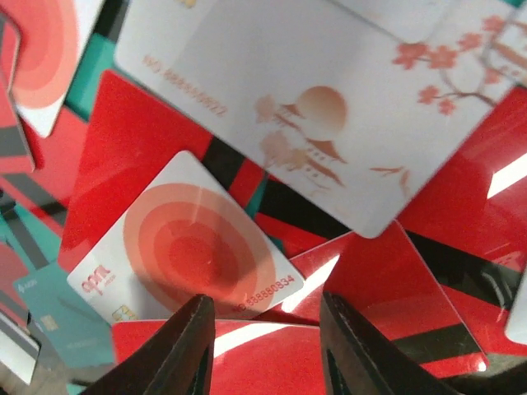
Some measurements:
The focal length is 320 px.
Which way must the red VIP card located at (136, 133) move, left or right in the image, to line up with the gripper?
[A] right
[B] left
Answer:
A
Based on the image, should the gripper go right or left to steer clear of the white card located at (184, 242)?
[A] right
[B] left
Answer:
A
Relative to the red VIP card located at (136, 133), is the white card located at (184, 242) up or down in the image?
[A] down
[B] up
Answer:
A
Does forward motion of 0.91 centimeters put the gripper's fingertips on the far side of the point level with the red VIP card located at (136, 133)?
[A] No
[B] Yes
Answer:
A
